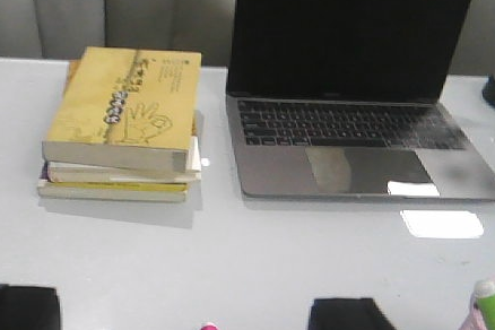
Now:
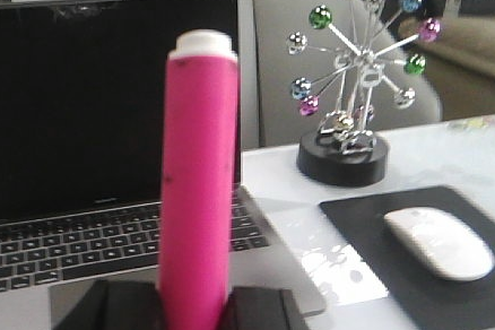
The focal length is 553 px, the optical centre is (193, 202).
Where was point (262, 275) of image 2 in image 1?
[460, 169]
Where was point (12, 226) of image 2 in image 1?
[266, 101]
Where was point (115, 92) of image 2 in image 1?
[367, 11]
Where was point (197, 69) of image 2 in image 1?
out of view
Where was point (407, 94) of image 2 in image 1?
out of view
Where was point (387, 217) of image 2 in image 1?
out of view
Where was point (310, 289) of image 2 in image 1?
out of view
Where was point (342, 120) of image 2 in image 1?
out of view
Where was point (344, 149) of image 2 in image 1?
out of view
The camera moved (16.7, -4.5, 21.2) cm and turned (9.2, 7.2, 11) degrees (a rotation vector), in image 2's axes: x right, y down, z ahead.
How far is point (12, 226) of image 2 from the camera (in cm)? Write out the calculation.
Same point in image 1: (266, 101)
Lens distortion: small
With the camera's turn undone = (266, 101) rotated by (-9.2, -7.2, -11) degrees = (184, 186)
Disparity in x = 184 − 12 = 172 px
Pixels from centre = 184 − 193 = -9 px
Depth = (focal length × move right − pixels from centre × move ahead) / disparity = (553 × 16.7 − (-9) × 21.2) / 172 = (9235.1 − (-190.8)) / 172 = 9425.9 / 172 = 54.8 cm
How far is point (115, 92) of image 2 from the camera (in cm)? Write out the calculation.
Same point in image 1: (367, 11)
Lens distortion: small
With the camera's turn undone = (367, 11) rotated by (-9.2, -7.2, -11) degrees = (259, 88)
Disparity in x = 259 − 115 = 144 px
Pixels from centre = 259 − 193 = 66 px
Depth = (focal length × move right − pixels from centre × move ahead) / disparity = (553 × 16.7 − 66 × 21.2) / 144 = (9235.1 − 1399.2) / 144 = 7835.9 / 144 = 54.4 cm
